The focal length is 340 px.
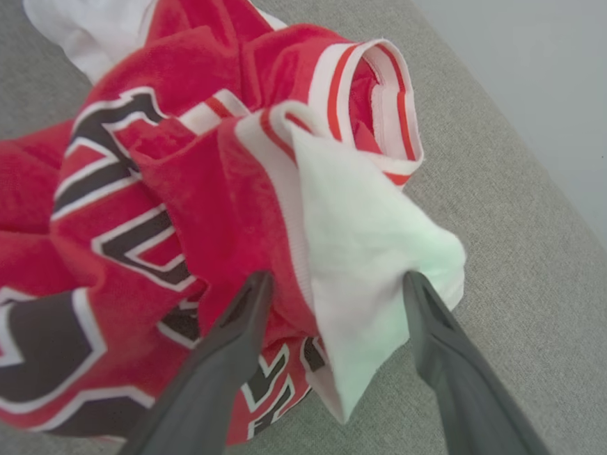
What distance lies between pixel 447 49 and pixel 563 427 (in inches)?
11.21

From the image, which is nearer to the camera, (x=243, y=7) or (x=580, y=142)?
(x=243, y=7)

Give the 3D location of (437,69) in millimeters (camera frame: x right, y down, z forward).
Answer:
(101, -119, 250)

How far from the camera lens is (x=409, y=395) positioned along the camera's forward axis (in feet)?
0.551

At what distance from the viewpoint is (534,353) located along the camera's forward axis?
0.201 meters

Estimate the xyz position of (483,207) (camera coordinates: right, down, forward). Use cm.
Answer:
(11.8, -1.3, 21.9)

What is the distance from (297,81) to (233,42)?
0.028 metres

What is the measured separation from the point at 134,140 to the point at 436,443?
185 millimetres

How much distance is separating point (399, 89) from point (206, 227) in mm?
120

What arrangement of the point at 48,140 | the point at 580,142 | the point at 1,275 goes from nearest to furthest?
1. the point at 1,275
2. the point at 48,140
3. the point at 580,142

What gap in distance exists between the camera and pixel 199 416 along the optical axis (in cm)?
6.6

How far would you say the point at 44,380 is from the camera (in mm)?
79

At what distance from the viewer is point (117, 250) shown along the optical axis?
95 mm

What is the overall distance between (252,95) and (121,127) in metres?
0.048

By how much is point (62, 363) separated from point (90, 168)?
0.161ft

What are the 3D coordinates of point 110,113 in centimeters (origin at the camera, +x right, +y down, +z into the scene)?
(-5.6, -3.3, 10.3)

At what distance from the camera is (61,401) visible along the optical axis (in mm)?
84

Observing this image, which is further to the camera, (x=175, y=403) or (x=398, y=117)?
(x=398, y=117)

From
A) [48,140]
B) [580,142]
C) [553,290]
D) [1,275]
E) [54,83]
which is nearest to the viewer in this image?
[1,275]

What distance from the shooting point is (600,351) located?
0.226 meters

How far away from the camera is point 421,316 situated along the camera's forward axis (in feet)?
0.278

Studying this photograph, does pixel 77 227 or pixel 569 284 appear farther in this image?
pixel 569 284

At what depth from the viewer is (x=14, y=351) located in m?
0.076
